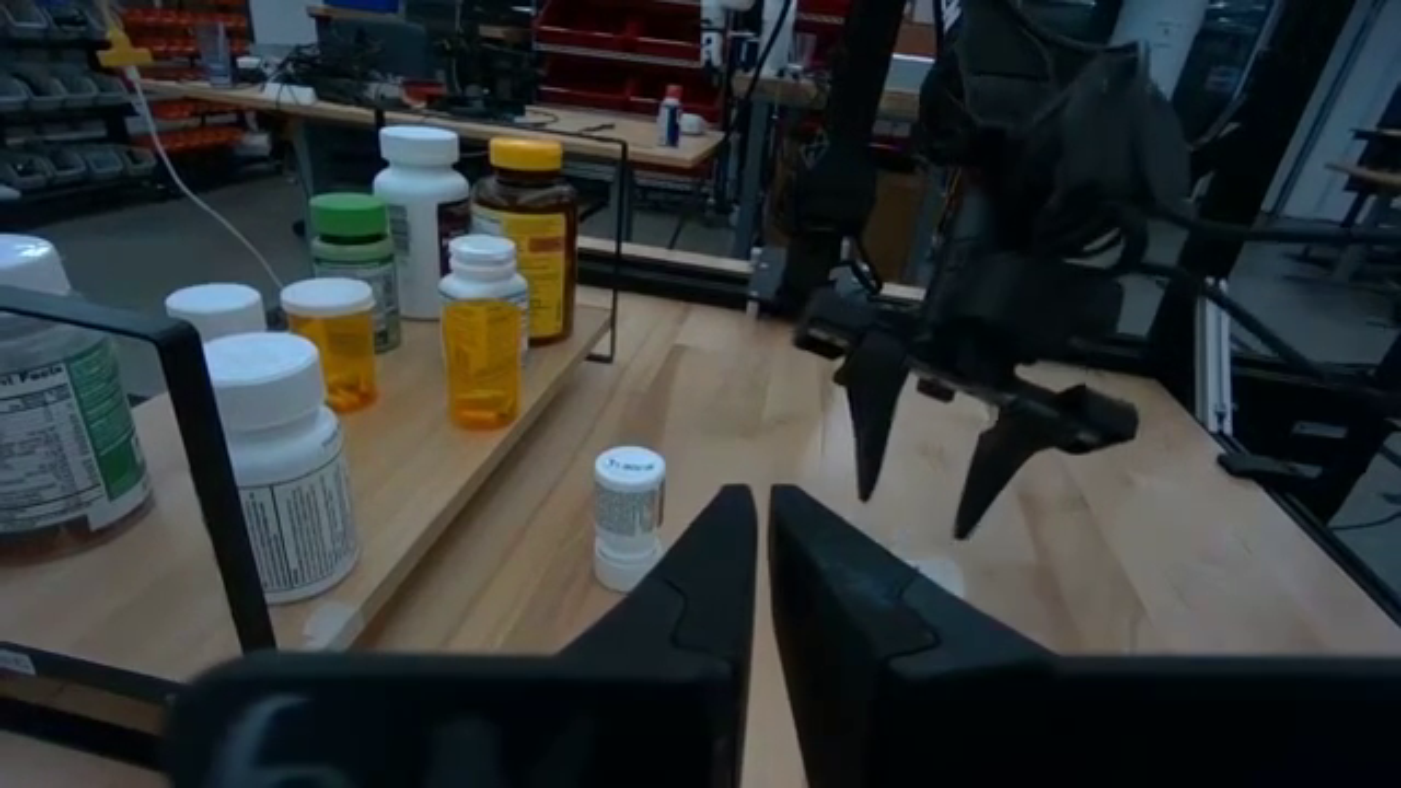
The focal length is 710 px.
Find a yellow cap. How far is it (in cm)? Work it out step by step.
Pixel: (517, 154)
Edges: (490, 152), (560, 158)
Apparent size = √((560 − 490)² + (158 − 152)²) = 70 px
Real size ≈ 4.5 cm
Distance from the camera = focal length × real size / apparent size = 710 × 4.5 / 70 = 45.6 cm
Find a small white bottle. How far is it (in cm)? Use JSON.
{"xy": [265, 364], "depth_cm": 24.3}
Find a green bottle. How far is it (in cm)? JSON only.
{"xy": [353, 248], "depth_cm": 43.3}
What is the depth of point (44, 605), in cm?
26.0
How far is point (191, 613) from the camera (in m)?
0.264
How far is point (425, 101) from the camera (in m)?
2.483
